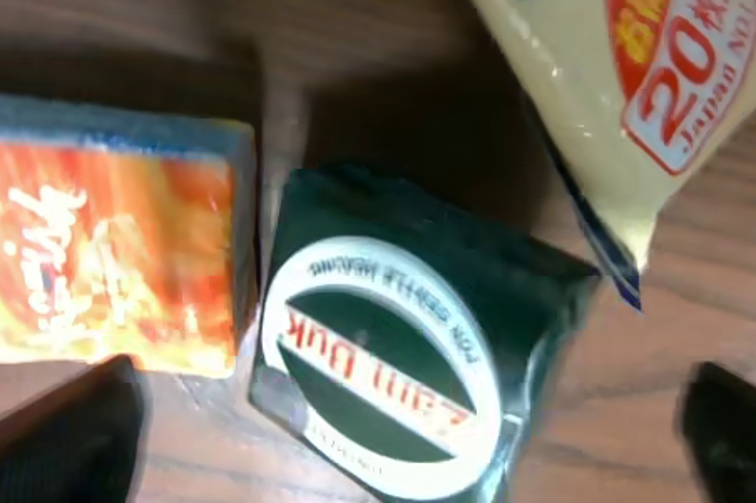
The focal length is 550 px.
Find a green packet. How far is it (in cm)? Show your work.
Pixel: (425, 304)
Endpoints: (269, 284), (538, 405)
Span in the image = √((538 - 269)² + (405 - 284)²) = 295 px
Actual span ≈ 5.6 cm
Distance from the camera = focal length × actual span / span in the image = 550 × 5.6 / 295 = 10.4 cm
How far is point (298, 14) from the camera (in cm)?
11.6
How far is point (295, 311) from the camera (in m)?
0.105
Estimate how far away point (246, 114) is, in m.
0.124
